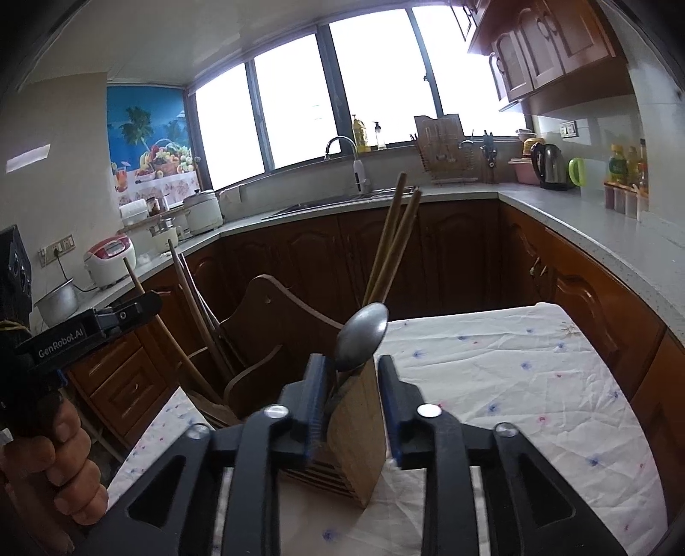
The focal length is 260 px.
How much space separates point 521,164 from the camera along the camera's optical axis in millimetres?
1026

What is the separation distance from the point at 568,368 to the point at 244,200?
206.4 cm

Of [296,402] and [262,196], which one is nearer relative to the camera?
[296,402]

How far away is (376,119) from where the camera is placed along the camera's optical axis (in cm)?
149.1

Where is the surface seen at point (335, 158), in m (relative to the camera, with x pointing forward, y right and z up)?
(1.524, -0.074, 0.861)

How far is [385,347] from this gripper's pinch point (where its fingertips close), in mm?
244

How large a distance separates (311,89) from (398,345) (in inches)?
76.43

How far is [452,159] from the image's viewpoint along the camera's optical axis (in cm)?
119.6

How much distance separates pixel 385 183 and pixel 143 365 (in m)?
1.62

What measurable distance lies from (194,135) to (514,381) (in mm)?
2636

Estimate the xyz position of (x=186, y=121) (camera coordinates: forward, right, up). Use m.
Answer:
(1.649, -1.427, 1.533)

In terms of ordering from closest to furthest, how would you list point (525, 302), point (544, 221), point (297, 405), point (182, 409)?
point (297, 405) → point (182, 409) → point (544, 221) → point (525, 302)

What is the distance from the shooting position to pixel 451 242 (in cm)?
106.0

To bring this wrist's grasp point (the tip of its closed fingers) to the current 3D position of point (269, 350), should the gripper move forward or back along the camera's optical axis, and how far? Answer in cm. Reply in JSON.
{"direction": "forward", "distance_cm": 6.7}

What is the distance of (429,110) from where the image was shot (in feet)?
4.52

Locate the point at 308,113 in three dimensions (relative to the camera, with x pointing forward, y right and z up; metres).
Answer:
(1.577, -0.277, 1.303)

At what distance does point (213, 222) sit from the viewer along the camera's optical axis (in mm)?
1600

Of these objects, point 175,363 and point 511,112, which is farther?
point 511,112

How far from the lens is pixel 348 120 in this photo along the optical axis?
1527 mm

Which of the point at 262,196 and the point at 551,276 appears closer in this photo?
the point at 551,276

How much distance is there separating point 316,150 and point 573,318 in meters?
1.83

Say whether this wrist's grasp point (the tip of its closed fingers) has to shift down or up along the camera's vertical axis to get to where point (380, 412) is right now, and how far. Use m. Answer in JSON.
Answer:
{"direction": "down", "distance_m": 0.051}

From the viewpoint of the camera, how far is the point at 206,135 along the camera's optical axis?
5.872ft

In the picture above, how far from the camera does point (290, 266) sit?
133.2cm

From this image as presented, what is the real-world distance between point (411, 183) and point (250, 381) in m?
1.57

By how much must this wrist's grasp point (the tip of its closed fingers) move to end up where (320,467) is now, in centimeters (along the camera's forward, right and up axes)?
(1.1, -1.8, -7.4)

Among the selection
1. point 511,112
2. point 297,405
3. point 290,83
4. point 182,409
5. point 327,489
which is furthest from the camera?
point 290,83
